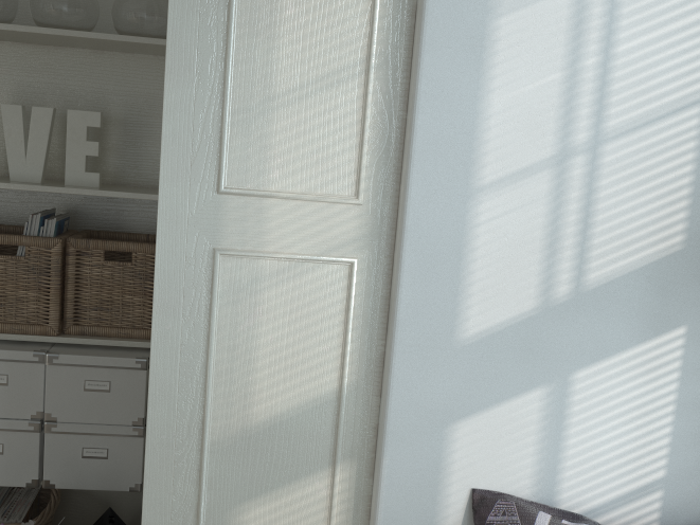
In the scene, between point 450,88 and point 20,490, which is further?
point 20,490

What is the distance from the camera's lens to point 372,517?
1633 millimetres

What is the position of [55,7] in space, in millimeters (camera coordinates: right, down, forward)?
(-773, -667, 2494)

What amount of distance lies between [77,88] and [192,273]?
4.77ft

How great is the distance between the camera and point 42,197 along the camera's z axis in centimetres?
283

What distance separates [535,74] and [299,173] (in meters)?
0.42

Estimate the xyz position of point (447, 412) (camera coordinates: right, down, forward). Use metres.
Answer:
(0.17, 0.26, 1.61)

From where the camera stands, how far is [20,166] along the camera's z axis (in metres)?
2.58

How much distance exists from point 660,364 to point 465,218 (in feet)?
1.44

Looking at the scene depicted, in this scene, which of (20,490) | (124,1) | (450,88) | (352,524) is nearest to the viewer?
(450,88)

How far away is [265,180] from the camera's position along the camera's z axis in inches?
61.6

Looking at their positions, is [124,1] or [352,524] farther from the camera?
[124,1]

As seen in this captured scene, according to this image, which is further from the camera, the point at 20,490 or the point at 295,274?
the point at 20,490

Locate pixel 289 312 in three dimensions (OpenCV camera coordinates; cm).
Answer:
(-10, 9, 160)

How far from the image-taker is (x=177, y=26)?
4.98 ft

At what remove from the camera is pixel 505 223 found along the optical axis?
62.3 inches

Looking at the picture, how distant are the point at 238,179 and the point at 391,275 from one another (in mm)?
304

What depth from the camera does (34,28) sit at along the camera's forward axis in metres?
2.45

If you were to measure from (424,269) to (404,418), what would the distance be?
26 cm

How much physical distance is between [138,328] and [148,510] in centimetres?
107

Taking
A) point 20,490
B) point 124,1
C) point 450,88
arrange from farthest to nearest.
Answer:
point 20,490 > point 124,1 > point 450,88

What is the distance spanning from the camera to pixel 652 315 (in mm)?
1633

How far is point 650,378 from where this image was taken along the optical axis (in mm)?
1646
